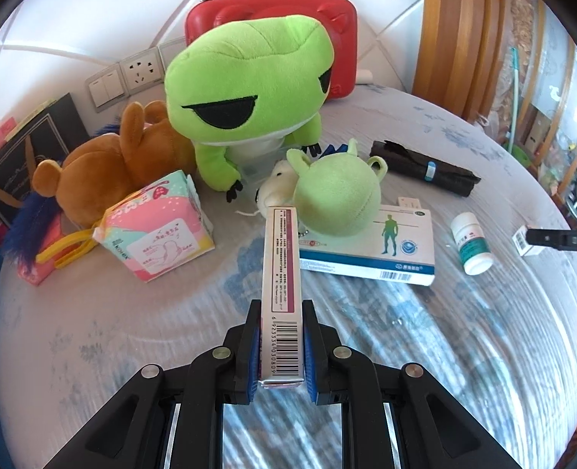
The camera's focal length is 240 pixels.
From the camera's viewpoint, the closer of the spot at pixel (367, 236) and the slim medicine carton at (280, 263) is the slim medicine carton at (280, 263).
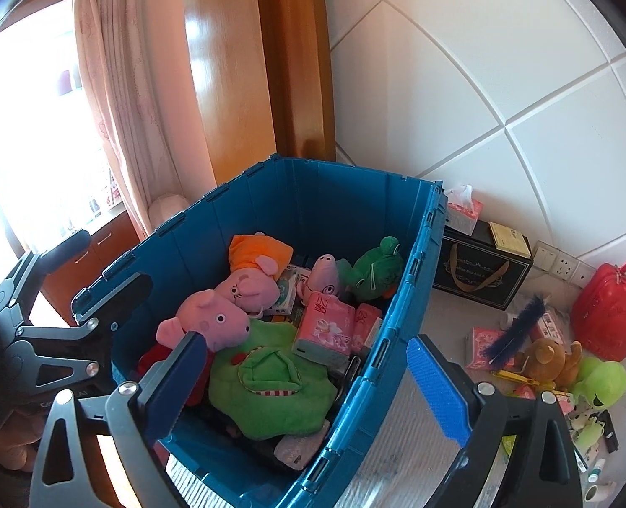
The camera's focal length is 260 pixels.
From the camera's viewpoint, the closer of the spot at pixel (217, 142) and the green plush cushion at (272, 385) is the green plush cushion at (272, 385).
